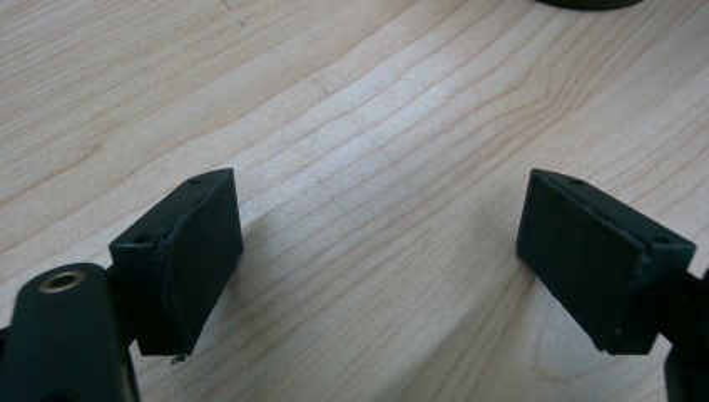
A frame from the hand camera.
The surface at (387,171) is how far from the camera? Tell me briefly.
I'd estimate 11.2 centimeters.
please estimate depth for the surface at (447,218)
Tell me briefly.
The camera is 10.6 centimeters from the surface at (447,218).
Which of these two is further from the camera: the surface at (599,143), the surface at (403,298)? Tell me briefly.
The surface at (599,143), by depth.
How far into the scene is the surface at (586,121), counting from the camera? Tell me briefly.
Estimated at 12.1 centimeters.
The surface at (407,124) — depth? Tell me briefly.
Approximately 11.9 centimeters.
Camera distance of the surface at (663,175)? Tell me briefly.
Its depth is about 11.2 centimeters.
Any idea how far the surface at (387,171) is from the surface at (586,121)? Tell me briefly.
7.0 centimeters or so.
